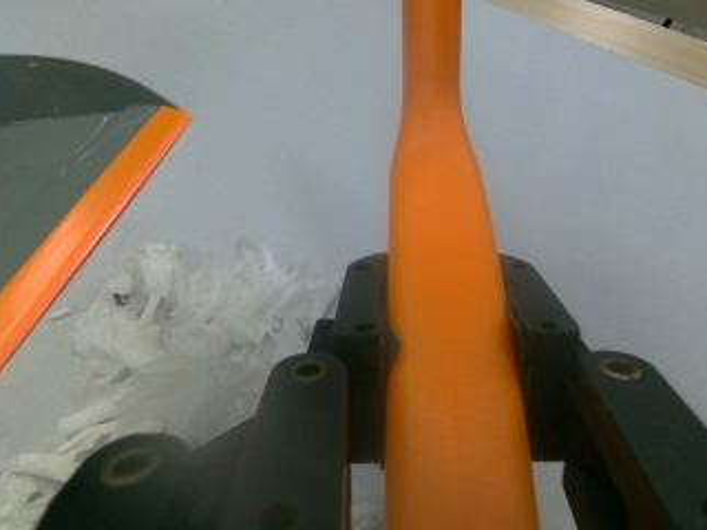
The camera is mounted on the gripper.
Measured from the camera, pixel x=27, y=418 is 6.6 inches away.
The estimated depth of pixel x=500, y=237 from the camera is 7.8 inches.
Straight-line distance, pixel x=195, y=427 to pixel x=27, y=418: 2.5 inches.
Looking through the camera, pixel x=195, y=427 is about 5.8 inches away.
